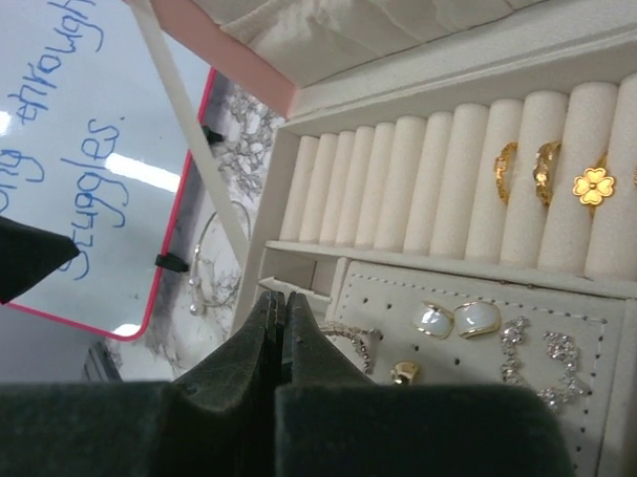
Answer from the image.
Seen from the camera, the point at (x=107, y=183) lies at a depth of 51.1 cm.
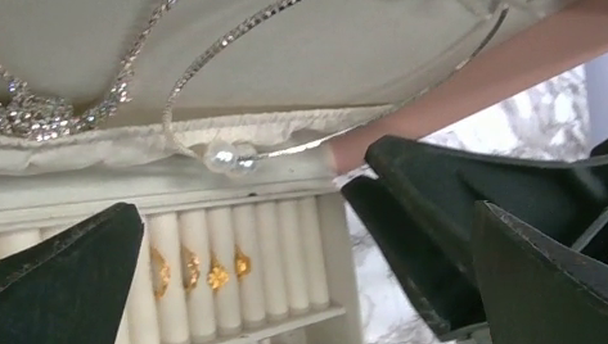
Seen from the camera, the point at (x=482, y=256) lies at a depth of 13.9 cm.
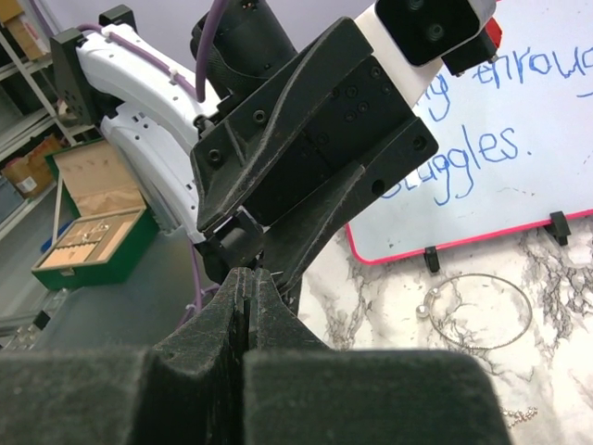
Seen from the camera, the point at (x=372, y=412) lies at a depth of 3.1 cm.
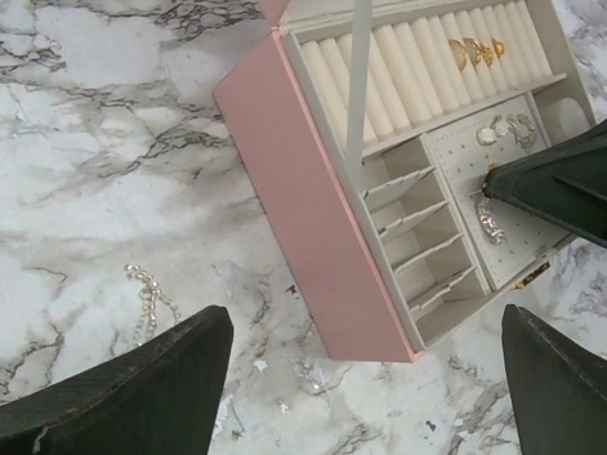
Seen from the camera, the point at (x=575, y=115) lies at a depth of 36.0 cm.
